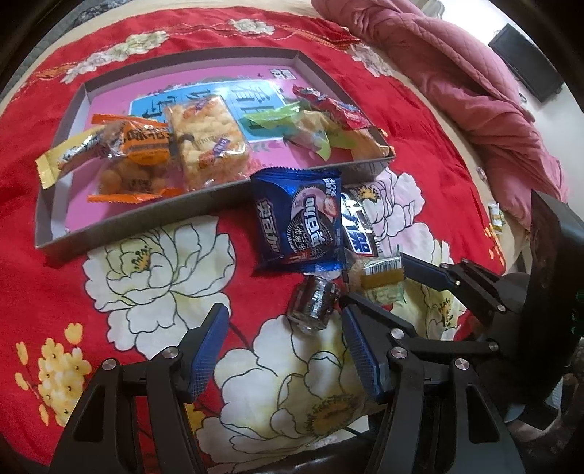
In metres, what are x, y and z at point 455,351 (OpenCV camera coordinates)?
(0.083, 0.050, 0.080)

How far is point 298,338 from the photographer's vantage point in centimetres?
13.8

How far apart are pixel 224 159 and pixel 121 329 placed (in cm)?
12.9

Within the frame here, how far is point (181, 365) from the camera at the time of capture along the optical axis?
70mm

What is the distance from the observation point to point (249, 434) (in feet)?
0.341

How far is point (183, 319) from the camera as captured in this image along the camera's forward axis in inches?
4.92

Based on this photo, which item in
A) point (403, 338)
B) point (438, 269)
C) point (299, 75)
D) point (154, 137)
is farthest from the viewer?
point (299, 75)

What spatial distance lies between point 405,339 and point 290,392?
0.256 ft

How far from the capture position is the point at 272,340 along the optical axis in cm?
13.4

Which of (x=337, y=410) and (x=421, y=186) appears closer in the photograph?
(x=337, y=410)

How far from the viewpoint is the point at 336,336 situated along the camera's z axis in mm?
145

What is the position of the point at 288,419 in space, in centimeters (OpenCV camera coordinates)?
(0.1, 10.9, 11.4)

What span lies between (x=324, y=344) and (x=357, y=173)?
0.462ft

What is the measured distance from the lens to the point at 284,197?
0.129m

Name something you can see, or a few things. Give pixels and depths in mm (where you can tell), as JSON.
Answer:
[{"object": "dark wrapped candy", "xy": [311, 304], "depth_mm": 135}, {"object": "blue cookie packet", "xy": [299, 222], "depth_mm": 138}, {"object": "chocolate bar", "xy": [355, 226], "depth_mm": 168}, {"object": "small yellow packet", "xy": [495, 218]}, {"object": "clear-wrapped cake", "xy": [379, 280]}, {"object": "crumpled pink quilt", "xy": [455, 73]}]

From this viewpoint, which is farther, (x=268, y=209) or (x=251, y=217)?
(x=251, y=217)

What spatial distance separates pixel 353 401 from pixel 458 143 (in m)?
0.551

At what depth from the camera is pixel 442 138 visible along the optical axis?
1.055 ft
